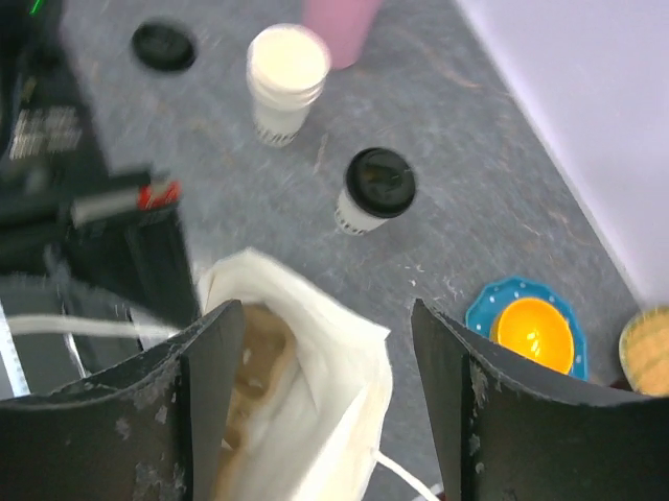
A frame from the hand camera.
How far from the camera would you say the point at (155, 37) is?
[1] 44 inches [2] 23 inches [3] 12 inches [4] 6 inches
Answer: [2]
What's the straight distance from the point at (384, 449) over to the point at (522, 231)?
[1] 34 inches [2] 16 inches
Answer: [2]
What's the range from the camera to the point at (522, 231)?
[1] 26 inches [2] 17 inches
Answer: [1]
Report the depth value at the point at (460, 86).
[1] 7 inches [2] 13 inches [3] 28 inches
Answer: [3]
